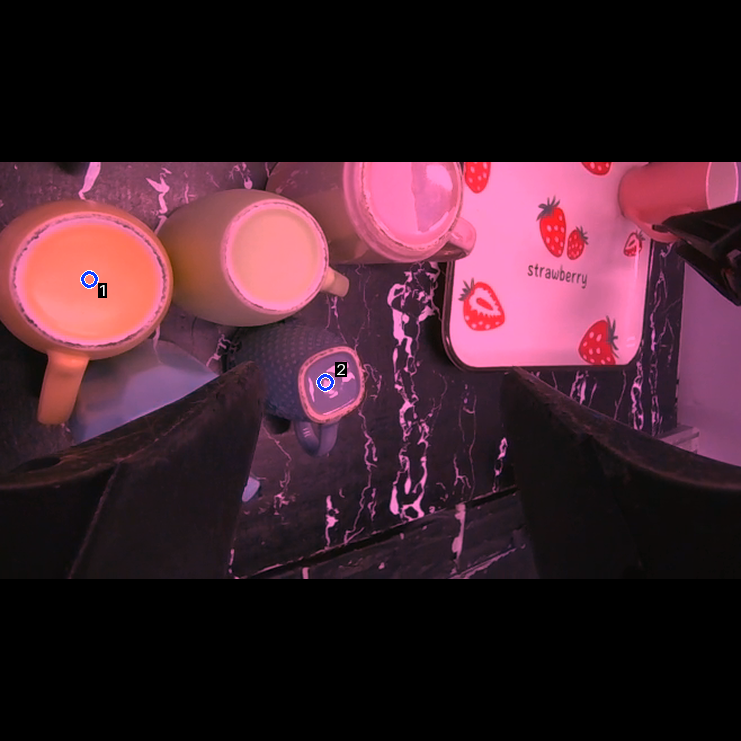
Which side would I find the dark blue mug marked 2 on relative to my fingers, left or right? In this image, the dark blue mug marked 2 sits on the gripper's left.
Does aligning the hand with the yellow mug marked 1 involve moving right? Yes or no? no
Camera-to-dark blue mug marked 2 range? In camera coordinates, the dark blue mug marked 2 has a depth of 277 millimeters.
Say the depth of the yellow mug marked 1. Measured from the camera, the yellow mug marked 1 is 194 millimeters away.
